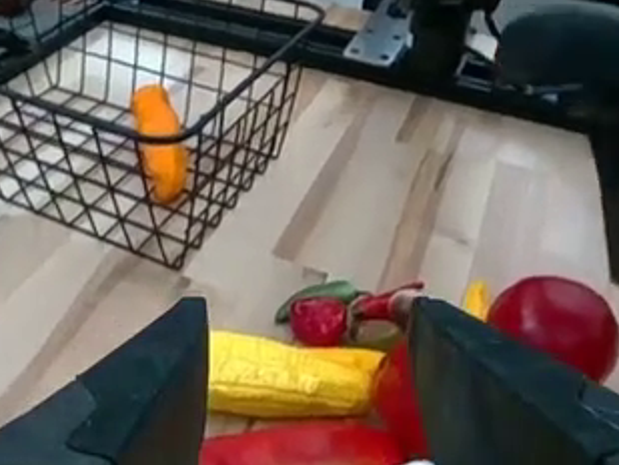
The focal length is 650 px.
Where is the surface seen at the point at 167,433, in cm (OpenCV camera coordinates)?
(-1.7, 2.4, 7.6)

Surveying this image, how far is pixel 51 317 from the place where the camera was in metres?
0.38

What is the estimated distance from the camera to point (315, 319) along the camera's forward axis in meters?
0.39

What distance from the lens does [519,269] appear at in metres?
0.47

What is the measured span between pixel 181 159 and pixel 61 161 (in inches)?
4.08

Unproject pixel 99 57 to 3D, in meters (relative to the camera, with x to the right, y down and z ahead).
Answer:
(-0.214, -0.178, 0.636)

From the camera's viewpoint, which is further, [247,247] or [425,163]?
[425,163]

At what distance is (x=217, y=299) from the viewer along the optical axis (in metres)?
0.41

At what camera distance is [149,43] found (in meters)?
0.68

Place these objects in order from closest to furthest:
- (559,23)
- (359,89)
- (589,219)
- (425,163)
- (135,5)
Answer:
(559,23)
(589,219)
(425,163)
(359,89)
(135,5)

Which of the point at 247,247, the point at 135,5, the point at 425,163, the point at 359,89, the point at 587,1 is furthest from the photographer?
the point at 587,1

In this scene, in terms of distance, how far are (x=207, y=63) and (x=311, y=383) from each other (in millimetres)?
420

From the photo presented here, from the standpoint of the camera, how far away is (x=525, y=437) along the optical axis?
0.07 metres

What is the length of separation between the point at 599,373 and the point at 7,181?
0.42m

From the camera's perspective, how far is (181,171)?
1.586ft

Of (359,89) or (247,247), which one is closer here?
(247,247)

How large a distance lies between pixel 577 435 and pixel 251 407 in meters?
0.28

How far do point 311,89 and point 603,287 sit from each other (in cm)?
31.6

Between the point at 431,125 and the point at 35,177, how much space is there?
34.9 centimetres

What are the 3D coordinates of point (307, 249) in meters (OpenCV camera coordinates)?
(-0.003, 0.012, 0.457)

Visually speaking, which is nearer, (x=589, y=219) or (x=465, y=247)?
(x=465, y=247)

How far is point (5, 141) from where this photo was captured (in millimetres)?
515

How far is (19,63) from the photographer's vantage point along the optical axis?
1.940ft
